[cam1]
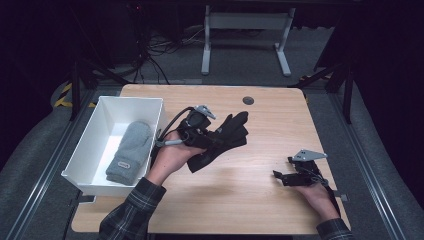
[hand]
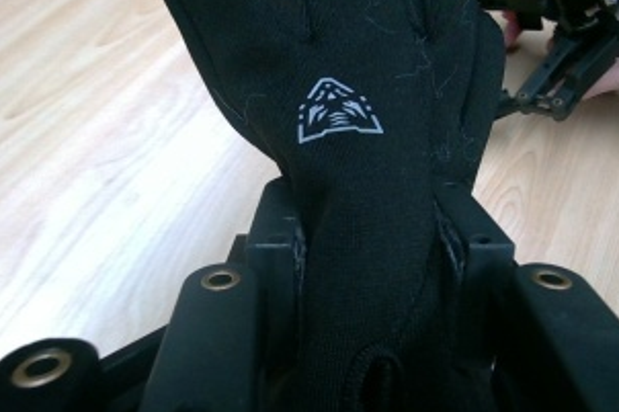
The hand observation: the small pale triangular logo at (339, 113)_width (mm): 15
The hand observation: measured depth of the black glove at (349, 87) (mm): 100
